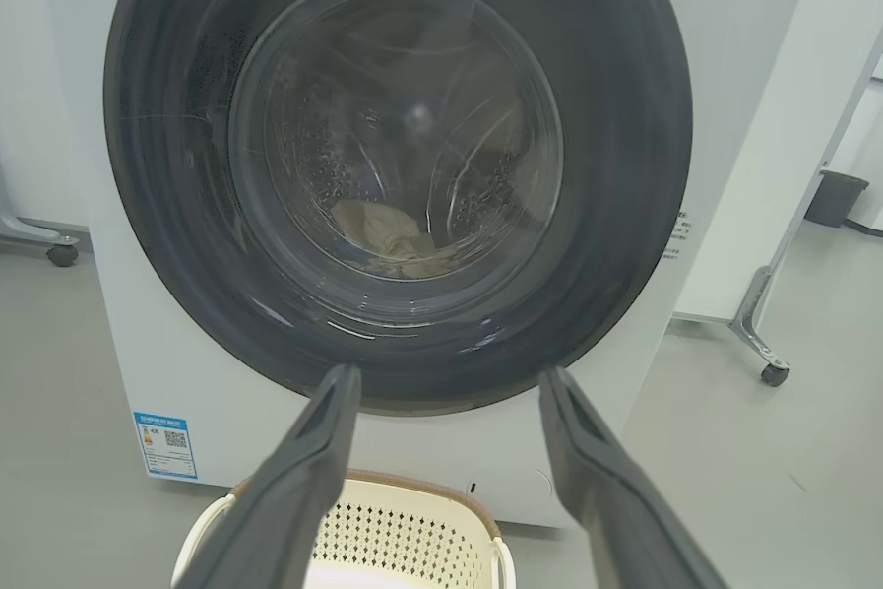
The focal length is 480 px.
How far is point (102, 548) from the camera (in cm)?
57.1
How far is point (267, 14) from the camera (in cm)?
37.2
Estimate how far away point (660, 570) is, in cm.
6.3
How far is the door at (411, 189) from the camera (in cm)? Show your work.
Real span ≈ 47.5 cm
Opposite edges: (118, 189), (682, 189)
Apparent span = 682 − 118 = 564 px
Depth = focal length × real span ÷ apparent span = 480 × 47.5 ÷ 564 = 40.4 cm
